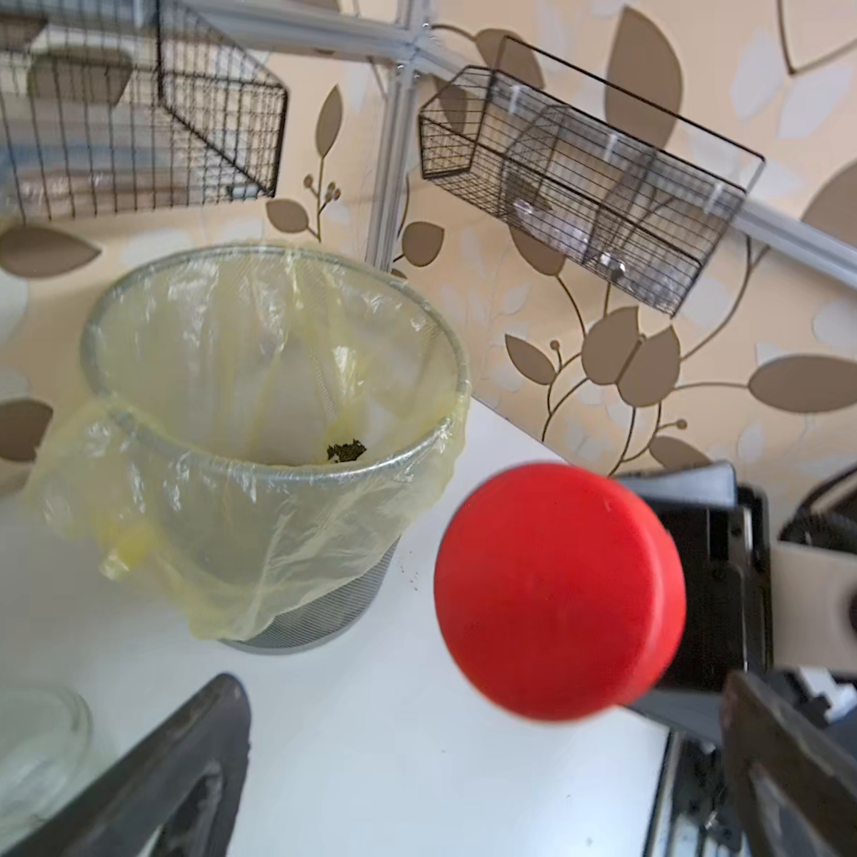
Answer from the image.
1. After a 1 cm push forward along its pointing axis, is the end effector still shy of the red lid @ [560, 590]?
yes
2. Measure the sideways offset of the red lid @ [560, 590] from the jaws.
right by 1.9 cm
